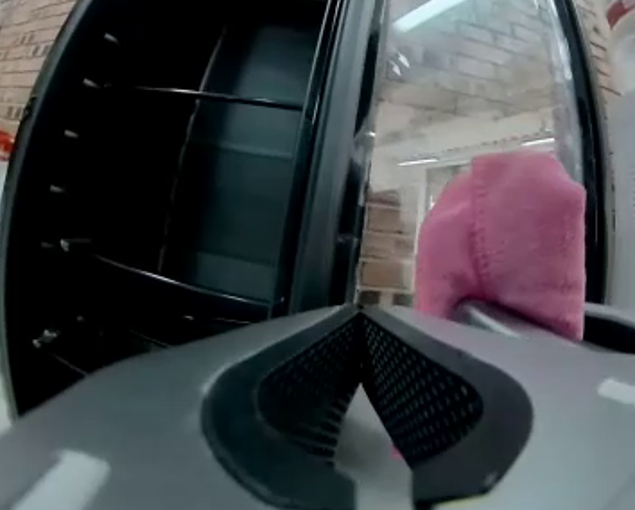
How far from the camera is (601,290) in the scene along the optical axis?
228mm

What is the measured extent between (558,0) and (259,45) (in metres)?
0.596

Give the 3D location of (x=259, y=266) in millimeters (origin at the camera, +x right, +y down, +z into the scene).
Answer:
(-109, 23, 525)

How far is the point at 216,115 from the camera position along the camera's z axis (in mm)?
497

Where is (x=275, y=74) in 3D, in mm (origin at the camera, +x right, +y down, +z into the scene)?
(-100, -368, 484)

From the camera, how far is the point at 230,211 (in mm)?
515

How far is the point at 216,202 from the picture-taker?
0.514 m

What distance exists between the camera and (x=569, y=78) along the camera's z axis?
8.52 inches

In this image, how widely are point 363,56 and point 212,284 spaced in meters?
0.494

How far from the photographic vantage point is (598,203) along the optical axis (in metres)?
0.222

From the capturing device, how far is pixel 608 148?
0.679ft

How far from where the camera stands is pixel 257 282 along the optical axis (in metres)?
0.528

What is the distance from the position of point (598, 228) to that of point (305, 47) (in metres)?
0.618

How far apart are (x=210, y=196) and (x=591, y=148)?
2.041ft

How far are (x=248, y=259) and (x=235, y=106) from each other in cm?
30.8

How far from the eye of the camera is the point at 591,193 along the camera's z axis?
0.743ft

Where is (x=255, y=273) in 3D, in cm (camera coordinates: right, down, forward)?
(-11.6, 3.7, 52.7)

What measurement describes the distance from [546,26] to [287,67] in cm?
49.0
